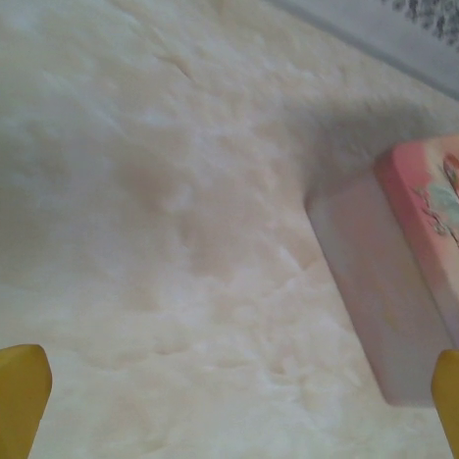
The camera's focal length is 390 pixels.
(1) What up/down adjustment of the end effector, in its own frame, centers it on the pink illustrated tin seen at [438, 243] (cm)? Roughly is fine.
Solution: The up/down move of the end effector in its own frame that lines it up with the pink illustrated tin seen at [438, 243] is 4 centimetres down.
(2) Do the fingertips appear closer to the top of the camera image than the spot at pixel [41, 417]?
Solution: Yes.
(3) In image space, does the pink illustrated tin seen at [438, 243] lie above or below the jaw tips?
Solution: The pink illustrated tin seen at [438, 243] appears above the jaw tips in the image.
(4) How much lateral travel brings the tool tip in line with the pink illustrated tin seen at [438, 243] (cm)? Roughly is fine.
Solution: The sideways correction needed to align the end effector with the pink illustrated tin seen at [438, 243] is 12 centimetres right.
